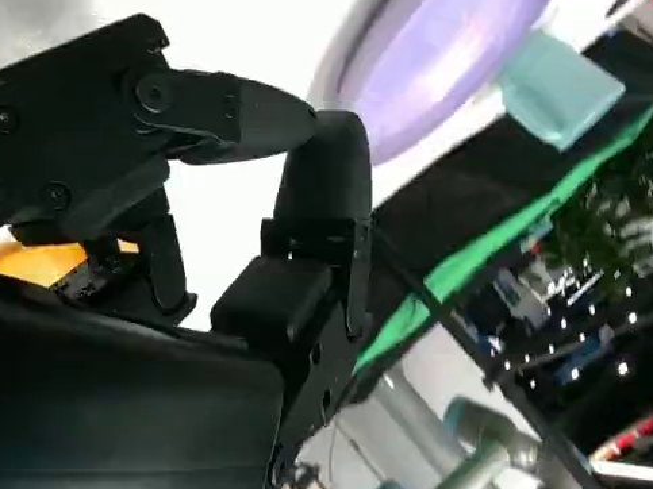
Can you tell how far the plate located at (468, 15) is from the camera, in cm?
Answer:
That's 36.1 cm.
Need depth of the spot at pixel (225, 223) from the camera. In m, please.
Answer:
Roughly 0.357 m from the viewpoint.
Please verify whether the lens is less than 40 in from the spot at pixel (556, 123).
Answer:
Yes.
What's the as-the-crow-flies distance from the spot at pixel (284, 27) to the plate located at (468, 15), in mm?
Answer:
Around 183 mm, point to point.
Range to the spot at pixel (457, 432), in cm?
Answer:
Its depth is about 143.8 cm.
